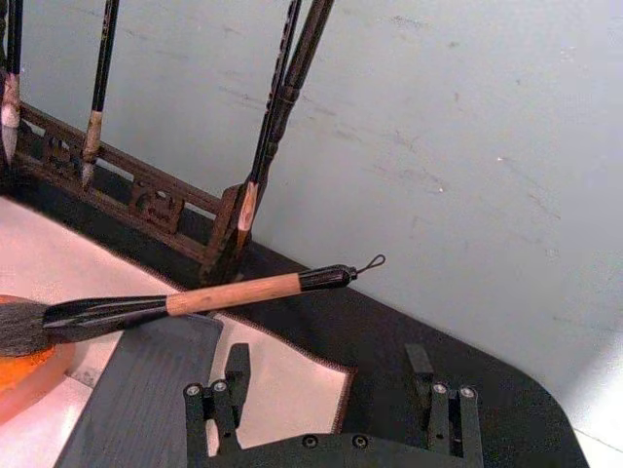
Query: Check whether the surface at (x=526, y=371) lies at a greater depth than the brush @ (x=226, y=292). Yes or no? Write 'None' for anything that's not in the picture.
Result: yes
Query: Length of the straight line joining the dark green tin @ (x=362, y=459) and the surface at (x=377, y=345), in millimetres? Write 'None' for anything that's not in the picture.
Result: None
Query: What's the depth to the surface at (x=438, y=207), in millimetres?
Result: 419 mm
